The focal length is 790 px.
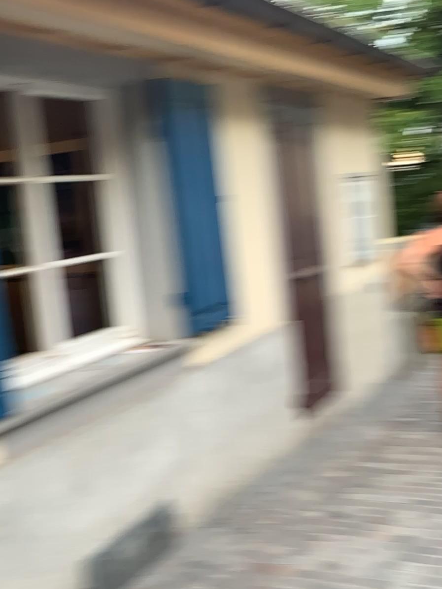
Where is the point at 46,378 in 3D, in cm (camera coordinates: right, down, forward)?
(-70, 34, 317)

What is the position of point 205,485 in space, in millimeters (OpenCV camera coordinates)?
(-83, 1008, 4141)

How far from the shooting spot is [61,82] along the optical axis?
3375mm

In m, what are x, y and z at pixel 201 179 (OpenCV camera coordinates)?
(-0.10, -0.61, 4.19)

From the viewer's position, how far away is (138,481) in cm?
356

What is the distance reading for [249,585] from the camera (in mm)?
3286

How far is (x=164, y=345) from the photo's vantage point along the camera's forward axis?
388cm

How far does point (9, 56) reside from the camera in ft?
9.71

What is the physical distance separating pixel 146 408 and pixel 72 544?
0.75 meters

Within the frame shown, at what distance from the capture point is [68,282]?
363 centimetres

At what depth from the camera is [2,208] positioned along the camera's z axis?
10.8 ft

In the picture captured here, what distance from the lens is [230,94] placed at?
4.75 meters

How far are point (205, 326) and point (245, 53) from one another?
147 cm

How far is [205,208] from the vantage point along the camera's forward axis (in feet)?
13.8

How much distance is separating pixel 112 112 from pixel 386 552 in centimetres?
240

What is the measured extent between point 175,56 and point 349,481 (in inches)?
99.7
